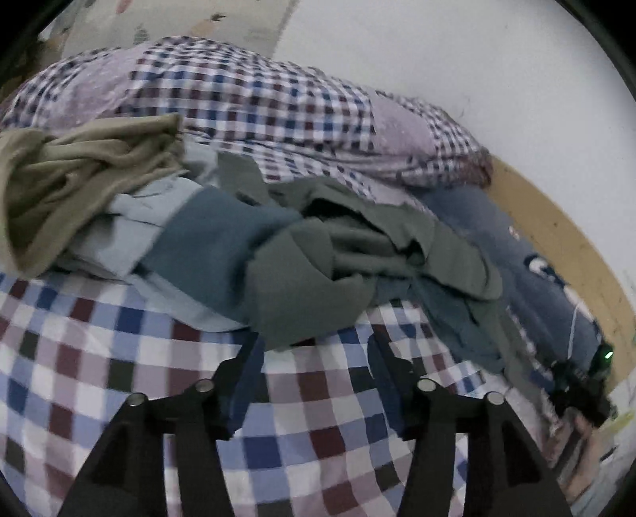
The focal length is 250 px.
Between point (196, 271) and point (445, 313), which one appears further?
point (445, 313)

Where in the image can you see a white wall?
(477, 60)

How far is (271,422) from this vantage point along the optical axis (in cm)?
14.2

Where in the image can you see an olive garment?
(72, 171)

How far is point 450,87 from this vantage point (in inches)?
34.06

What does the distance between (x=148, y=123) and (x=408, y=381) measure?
0.988 ft

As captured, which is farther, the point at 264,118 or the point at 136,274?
the point at 264,118

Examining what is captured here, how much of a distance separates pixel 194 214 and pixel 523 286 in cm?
74.6

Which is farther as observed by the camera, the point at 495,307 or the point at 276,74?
the point at 276,74

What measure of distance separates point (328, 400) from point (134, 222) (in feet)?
0.687

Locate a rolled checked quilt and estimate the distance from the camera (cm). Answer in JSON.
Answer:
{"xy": [247, 96], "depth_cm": 43.8}

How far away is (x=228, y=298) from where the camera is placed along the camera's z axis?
0.549ft

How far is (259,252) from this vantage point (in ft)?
0.556

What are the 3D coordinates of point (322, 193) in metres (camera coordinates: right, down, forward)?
(0.010, -0.095, 0.276)

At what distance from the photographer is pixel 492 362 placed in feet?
0.965

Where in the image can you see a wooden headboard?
(557, 239)

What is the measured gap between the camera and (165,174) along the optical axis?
0.639 feet

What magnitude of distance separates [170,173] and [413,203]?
73.9cm

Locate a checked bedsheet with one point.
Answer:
(99, 358)

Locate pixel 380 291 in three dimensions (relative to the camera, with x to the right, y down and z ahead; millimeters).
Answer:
(78, 19, 280)

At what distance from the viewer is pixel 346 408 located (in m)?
0.172

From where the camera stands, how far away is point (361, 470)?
0.138 m

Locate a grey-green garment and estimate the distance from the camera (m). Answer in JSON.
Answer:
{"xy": [318, 286], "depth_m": 0.183}
